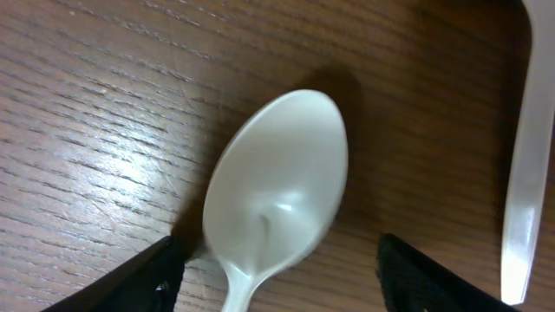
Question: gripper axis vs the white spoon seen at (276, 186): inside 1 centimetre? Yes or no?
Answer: no

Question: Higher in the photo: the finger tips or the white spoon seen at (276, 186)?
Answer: the white spoon seen at (276, 186)

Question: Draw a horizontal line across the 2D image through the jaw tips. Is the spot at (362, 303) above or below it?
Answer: below

